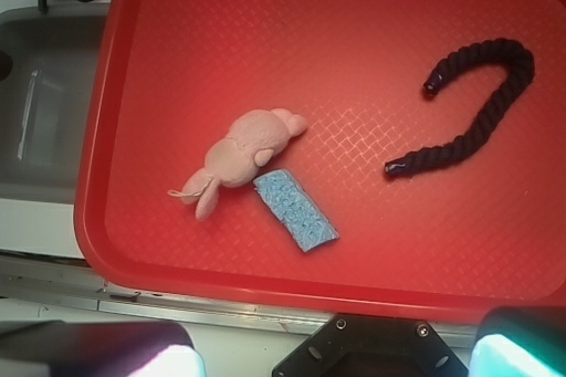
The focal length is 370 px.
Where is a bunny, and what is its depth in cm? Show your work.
Location: (242, 153)
Opposite edges: (186, 204), (287, 110)
Apparent size = √((287 − 186)² + (204 − 110)²) = 138 px
True size ≈ 10.2 cm
Distance from the camera = focal length × true size / apparent size = 370 × 10.2 / 138 = 27.3 cm
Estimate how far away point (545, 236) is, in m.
0.285
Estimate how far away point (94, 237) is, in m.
0.282
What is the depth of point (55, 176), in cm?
30.0
